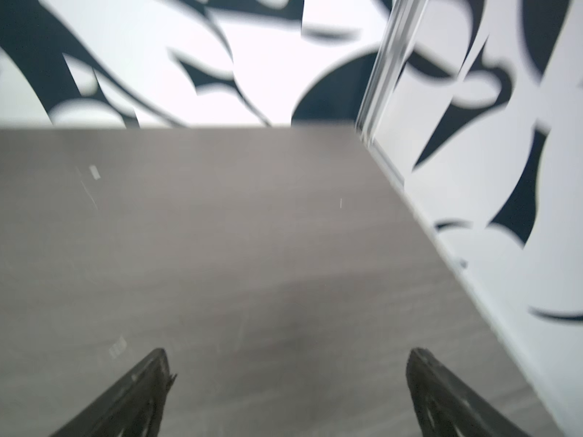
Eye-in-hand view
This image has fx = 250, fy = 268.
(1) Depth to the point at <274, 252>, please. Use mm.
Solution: Approx. 269 mm.
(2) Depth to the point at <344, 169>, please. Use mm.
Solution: Approx. 394 mm.
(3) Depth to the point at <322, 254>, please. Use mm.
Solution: Approx. 275 mm.
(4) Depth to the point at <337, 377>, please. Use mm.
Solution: Approx. 196 mm.
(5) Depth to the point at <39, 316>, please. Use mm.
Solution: Approx. 202 mm.
